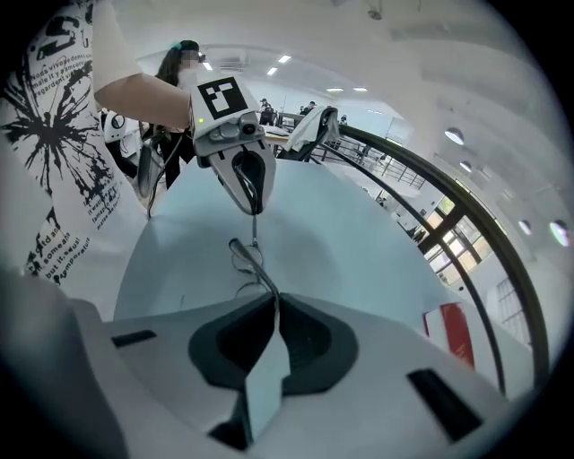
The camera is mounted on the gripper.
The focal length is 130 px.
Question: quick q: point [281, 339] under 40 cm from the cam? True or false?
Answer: True.

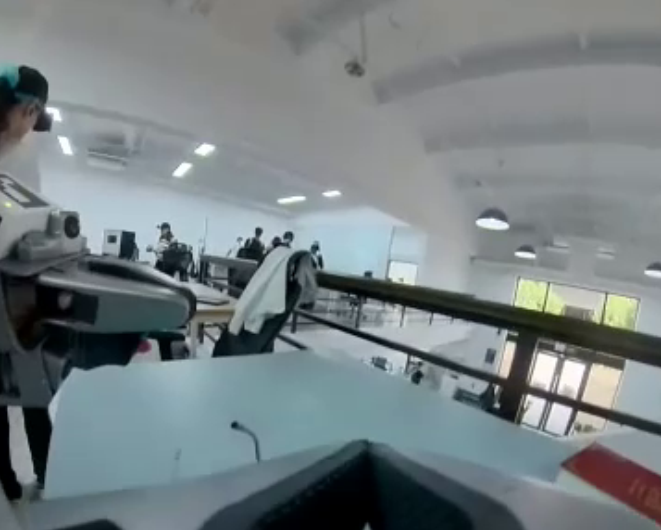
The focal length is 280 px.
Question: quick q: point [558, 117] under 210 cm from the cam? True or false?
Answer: False.

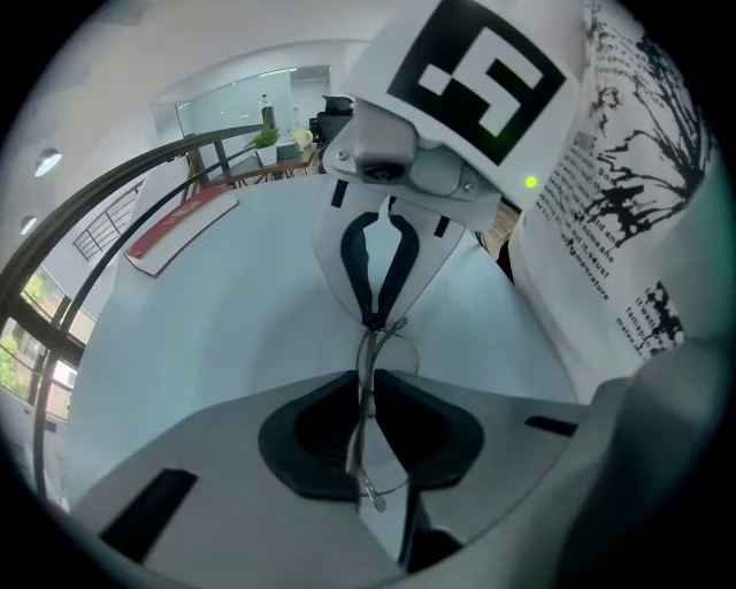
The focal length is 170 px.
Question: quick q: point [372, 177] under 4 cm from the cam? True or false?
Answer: False.

